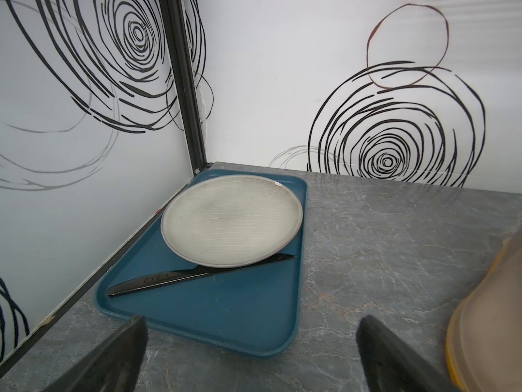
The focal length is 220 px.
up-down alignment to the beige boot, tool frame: Down by 102mm
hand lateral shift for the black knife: Left by 85mm
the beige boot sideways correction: Right by 243mm
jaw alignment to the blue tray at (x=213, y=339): Left by 38mm / down by 114mm
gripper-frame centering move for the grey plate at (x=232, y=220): Left by 31mm / down by 87mm
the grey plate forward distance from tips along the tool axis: 213mm
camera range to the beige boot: 205mm
